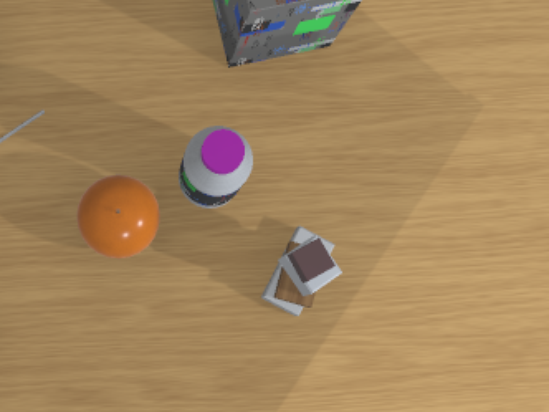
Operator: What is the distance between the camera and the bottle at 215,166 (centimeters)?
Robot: Depth: 78.0 cm.
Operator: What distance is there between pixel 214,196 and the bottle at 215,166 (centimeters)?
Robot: That's roughly 5.5 cm.
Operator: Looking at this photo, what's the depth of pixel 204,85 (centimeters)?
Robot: It's 91.8 cm away.
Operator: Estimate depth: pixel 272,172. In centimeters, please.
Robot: Approximately 91.6 cm.
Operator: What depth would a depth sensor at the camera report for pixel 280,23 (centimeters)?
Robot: Pixel 280,23 sits about 81.9 cm away.
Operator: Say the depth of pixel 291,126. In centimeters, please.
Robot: I'd say 92.3 cm.
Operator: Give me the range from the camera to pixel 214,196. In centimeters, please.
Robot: About 83.1 cm from the camera.
